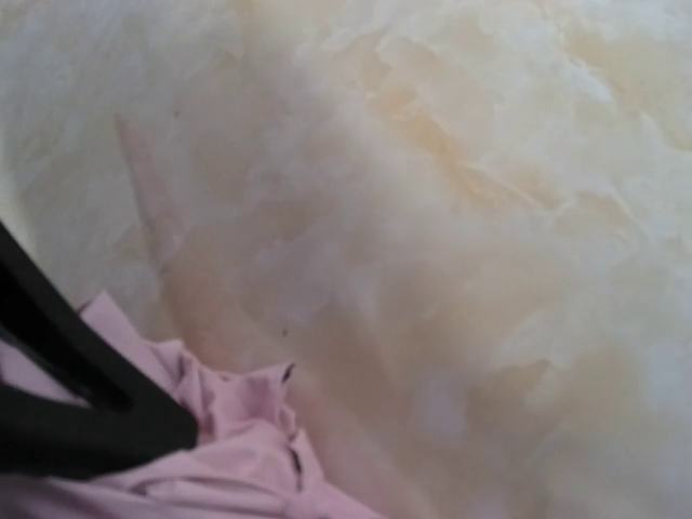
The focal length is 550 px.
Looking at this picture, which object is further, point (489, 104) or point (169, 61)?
point (169, 61)

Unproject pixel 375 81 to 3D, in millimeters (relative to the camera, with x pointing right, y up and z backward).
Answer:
(10, 50, -150)

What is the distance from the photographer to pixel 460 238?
0.429 ft

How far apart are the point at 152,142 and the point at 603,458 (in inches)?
6.22

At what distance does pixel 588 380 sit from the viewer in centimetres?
11.2

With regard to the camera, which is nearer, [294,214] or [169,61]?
[294,214]

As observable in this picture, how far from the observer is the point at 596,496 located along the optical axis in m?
0.105

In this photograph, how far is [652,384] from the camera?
0.352ft

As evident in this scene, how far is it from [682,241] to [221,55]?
0.146m

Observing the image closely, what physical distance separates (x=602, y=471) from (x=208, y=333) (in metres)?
0.104

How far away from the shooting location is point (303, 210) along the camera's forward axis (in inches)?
5.80

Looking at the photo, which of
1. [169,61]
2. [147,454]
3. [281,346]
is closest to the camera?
[147,454]

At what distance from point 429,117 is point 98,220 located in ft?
0.365

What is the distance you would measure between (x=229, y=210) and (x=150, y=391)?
6.8 centimetres

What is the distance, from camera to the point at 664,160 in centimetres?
11.8

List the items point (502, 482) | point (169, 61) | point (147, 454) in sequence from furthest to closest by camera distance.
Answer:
point (169, 61)
point (502, 482)
point (147, 454)

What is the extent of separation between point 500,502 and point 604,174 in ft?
0.258

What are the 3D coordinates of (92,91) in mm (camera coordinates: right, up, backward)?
(-94, 64, -194)

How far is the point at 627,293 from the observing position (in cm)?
11.4

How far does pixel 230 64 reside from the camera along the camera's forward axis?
0.171 m

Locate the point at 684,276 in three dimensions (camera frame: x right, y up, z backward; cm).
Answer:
(7.6, -0.4, -11.0)

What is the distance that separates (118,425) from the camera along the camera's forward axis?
0.290 feet
